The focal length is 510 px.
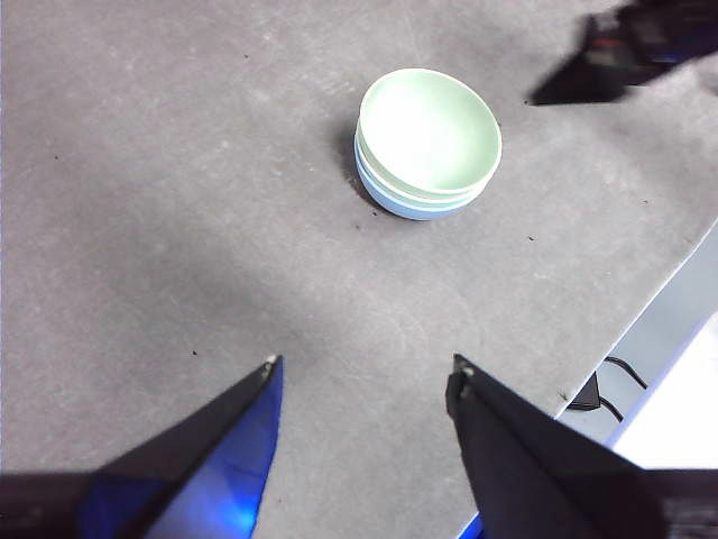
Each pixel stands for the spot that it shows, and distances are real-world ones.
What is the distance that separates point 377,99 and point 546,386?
12.41 inches

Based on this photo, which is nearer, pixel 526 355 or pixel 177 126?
pixel 526 355

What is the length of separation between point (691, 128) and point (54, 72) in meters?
0.738

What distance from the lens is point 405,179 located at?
45.0cm

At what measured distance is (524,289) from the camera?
508mm

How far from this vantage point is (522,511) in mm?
88

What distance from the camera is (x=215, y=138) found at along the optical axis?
0.527 meters

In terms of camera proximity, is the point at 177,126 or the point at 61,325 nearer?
the point at 61,325

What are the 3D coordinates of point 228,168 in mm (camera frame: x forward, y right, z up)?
(515, -140, 102)

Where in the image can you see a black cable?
[609,408]

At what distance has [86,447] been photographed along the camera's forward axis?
39.3 centimetres

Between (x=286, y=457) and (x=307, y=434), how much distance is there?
0.96 inches

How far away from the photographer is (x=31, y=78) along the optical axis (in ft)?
1.717

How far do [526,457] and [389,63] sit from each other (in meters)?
0.592

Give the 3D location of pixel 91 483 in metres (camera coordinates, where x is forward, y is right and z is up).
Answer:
(0.055, -0.030, -0.023)

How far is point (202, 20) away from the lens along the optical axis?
59.1cm

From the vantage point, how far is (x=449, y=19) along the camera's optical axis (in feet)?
2.155

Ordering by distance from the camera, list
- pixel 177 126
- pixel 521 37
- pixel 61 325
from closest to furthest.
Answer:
pixel 61 325
pixel 177 126
pixel 521 37
